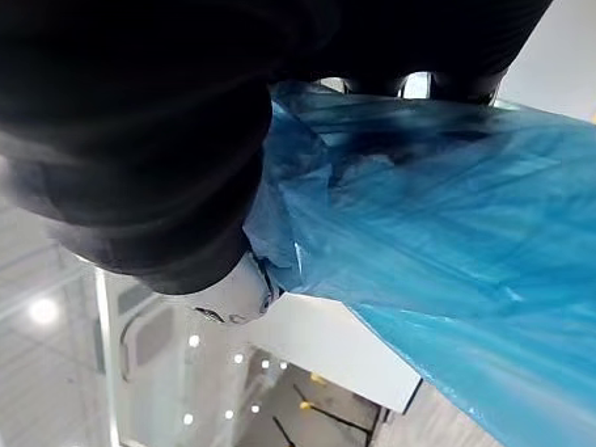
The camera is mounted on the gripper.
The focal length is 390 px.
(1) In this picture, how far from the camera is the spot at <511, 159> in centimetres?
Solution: 8
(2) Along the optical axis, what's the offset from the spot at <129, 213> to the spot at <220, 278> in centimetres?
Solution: 3
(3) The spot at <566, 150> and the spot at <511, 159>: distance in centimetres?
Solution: 1
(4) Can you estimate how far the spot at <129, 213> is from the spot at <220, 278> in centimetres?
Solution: 4
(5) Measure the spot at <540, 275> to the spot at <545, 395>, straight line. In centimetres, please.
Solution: 2
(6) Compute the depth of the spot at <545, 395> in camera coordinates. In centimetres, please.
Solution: 7
